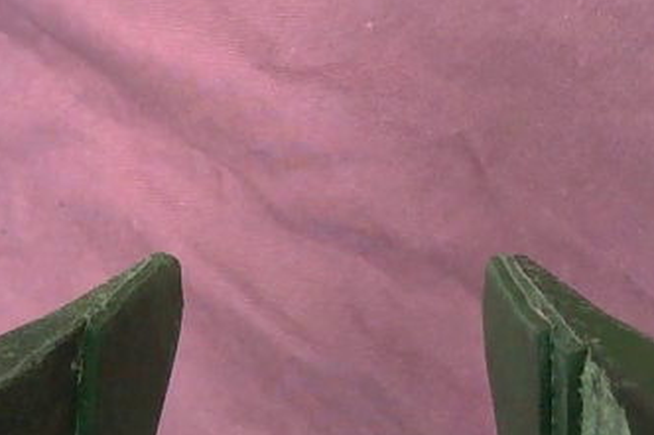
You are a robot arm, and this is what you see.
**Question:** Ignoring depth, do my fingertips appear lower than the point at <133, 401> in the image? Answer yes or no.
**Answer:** no

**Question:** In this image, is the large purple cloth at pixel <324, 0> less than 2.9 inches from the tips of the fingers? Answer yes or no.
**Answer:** no

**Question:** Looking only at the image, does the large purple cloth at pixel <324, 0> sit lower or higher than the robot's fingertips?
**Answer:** higher

